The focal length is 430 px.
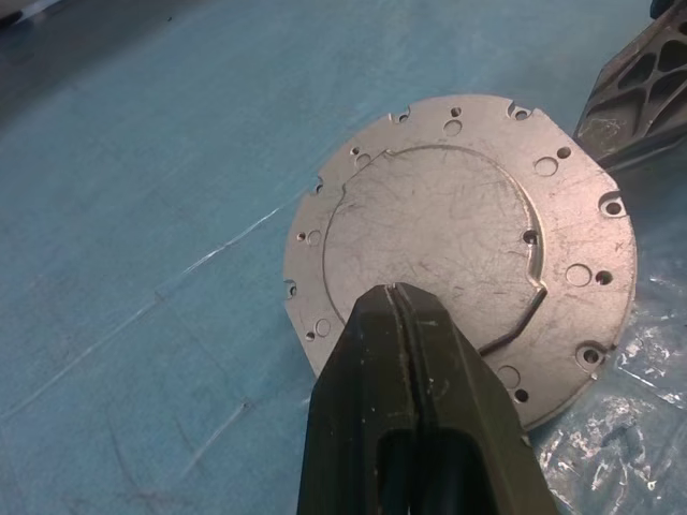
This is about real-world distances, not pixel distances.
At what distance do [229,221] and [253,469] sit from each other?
11.2 cm

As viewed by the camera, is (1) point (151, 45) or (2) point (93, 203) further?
(1) point (151, 45)

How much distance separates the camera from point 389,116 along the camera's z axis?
129mm

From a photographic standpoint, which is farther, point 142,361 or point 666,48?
point 142,361

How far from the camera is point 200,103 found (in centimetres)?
27.0

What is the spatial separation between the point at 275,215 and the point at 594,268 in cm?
13.7

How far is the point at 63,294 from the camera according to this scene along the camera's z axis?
0.199 m

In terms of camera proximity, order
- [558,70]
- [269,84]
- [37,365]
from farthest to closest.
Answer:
[269,84] → [558,70] → [37,365]

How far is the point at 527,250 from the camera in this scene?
101 millimetres

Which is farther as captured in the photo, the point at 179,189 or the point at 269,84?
the point at 269,84

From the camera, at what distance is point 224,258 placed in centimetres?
18.8

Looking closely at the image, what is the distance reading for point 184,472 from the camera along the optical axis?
0.138 meters

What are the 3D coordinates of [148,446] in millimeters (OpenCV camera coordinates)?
(-68, 64, 146)

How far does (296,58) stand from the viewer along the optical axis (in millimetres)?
274

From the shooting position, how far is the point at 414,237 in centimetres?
11.5

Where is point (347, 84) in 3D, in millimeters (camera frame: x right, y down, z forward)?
(2, -104, 243)

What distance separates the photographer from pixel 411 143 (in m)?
0.123

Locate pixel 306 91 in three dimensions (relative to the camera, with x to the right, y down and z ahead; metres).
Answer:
(-0.022, -0.101, 0.248)

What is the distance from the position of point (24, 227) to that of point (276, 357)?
0.611 feet

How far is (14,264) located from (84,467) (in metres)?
0.131

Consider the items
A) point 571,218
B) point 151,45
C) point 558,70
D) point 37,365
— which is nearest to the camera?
point 571,218

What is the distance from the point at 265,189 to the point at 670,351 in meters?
0.171

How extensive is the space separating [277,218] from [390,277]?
0.308ft
